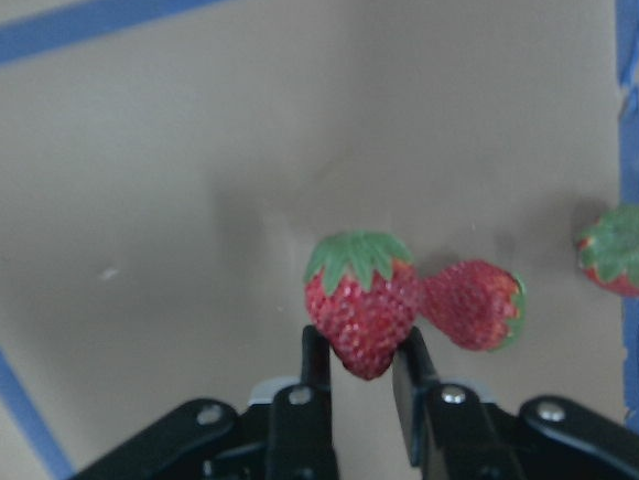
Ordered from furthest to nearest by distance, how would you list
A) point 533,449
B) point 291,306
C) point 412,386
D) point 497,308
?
1. point 291,306
2. point 497,308
3. point 412,386
4. point 533,449

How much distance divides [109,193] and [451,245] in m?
0.12

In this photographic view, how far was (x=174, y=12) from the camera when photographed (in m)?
0.15

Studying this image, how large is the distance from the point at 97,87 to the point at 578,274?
181 mm

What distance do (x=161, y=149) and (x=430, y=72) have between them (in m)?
0.09

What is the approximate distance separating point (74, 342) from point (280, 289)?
74 mm

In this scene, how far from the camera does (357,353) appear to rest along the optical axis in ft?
0.43

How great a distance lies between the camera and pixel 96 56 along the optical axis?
5.81 inches

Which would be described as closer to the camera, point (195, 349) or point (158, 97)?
point (158, 97)

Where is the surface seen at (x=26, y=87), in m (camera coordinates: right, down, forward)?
(-0.084, -0.044, 0.148)

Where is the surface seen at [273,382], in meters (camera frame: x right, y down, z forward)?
(-0.016, 0.051, 0.184)

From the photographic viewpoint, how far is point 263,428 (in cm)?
10.7

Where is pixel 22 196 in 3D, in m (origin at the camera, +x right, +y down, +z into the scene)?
(-0.092, -0.013, 0.160)

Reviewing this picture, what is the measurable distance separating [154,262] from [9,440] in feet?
0.30

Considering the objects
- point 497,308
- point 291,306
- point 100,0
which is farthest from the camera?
point 291,306

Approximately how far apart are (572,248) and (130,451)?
0.546 ft

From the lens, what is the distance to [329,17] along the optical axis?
151 millimetres

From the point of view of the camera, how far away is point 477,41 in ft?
0.52

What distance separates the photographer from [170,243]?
0.17m

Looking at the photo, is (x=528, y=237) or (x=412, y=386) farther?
(x=528, y=237)

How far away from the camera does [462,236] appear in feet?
0.61

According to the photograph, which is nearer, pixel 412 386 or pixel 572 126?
pixel 412 386

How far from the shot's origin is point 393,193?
0.575 feet
